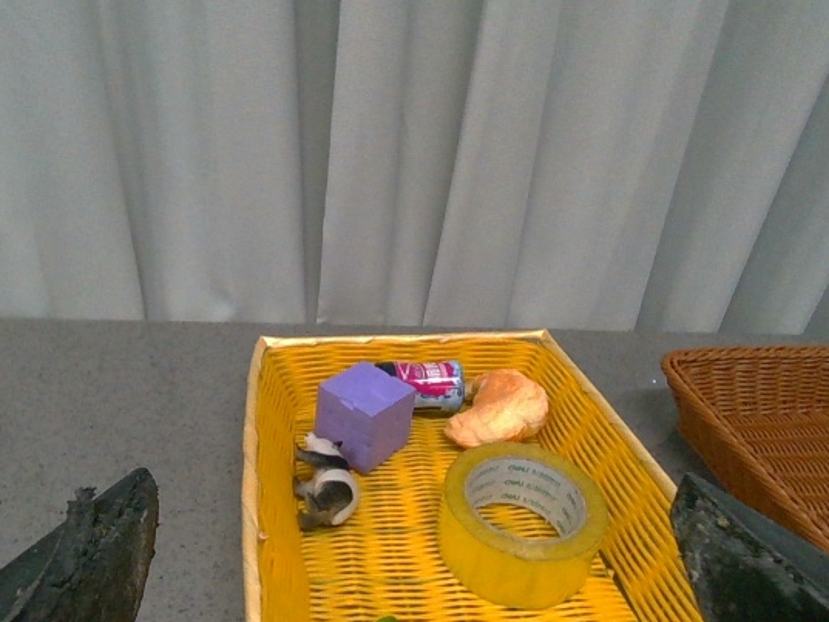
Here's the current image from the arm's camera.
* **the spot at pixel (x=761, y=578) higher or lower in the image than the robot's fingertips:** lower
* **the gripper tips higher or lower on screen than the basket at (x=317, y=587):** higher
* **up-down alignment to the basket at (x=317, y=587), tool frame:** 26 cm down
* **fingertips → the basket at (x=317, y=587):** 33 cm
